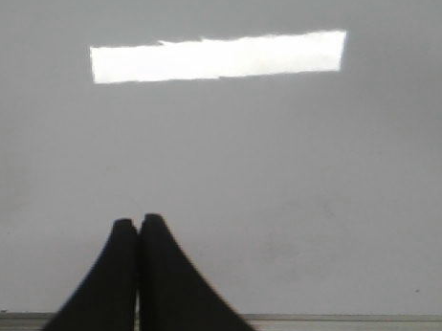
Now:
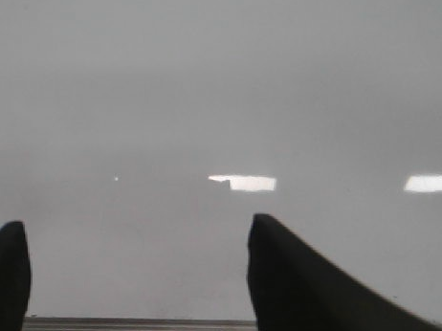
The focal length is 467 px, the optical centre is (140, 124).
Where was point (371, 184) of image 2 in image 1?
[406, 145]
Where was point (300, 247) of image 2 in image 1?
on the gripper
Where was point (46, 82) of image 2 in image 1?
[44, 49]
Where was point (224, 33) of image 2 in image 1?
[228, 1]
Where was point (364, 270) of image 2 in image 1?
[415, 246]
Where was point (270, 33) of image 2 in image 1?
out of view
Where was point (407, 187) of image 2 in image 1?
out of view
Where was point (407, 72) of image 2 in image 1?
[424, 31]
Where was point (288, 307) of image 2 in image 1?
on the gripper
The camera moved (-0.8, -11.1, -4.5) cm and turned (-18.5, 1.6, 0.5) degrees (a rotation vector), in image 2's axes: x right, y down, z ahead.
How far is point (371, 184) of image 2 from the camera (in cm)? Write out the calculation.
Same point in image 1: (406, 145)
Lens distortion: small
With the camera's turn undone = (406, 145) rotated by (18.5, -1.6, -0.5) degrees = (398, -11)
Disparity in y = -11 - 184 = -195 px
Pixels from centre = -11 - 124 = -135 px
Depth = (focal length * move down - pixels from centre * move ahead) / disparity = (467 * (-11.1) - (-135) * (-4.5)) / (-195) = (-5183.7 - 607.5) / (-195) = -5791.2 / (-195) = 29.7 cm
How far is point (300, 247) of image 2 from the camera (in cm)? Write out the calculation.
Same point in image 1: it moves with the camera, so can't triangulate
Estimated depth ~ 9.7 cm
